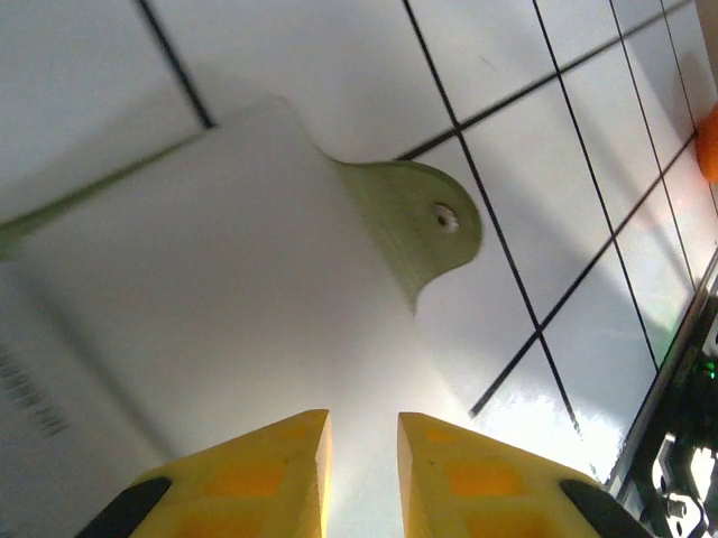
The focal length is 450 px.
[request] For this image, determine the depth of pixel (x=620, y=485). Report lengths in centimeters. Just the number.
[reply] 24.4
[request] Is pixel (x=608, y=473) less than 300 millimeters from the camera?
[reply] Yes.
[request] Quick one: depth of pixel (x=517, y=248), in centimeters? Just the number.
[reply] 20.2
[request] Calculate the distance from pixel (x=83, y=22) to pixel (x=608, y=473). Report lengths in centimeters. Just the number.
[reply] 29.2
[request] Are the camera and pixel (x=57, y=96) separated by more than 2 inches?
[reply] Yes.
